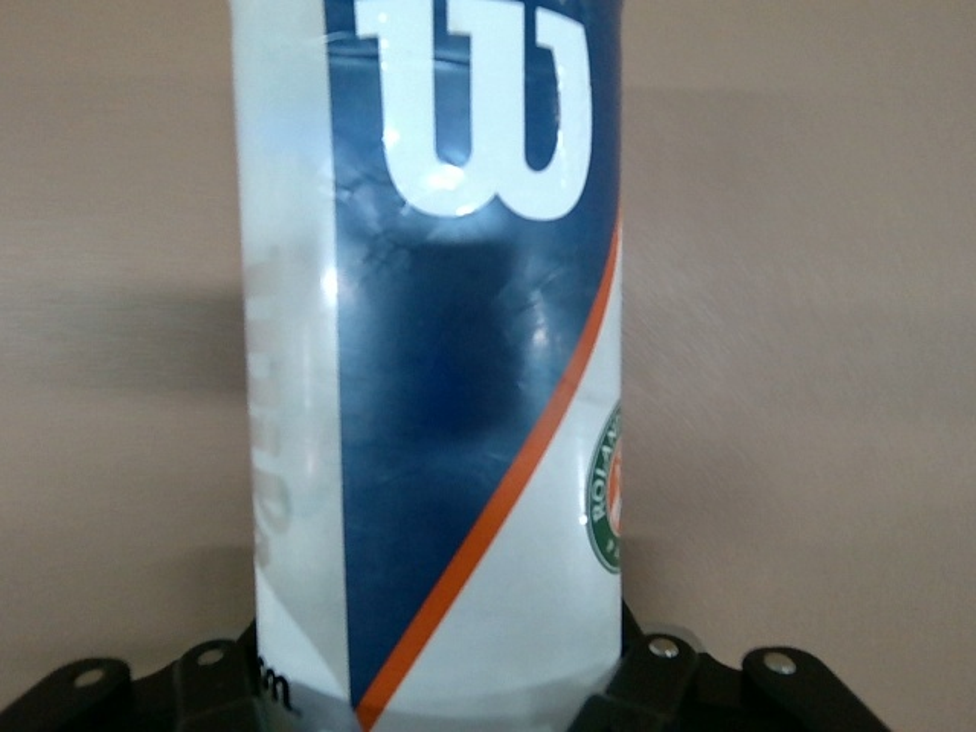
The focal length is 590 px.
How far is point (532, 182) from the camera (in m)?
0.09
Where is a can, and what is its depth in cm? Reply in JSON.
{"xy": [429, 144], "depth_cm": 8.7}
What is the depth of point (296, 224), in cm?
8.9
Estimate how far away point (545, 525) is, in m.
0.10
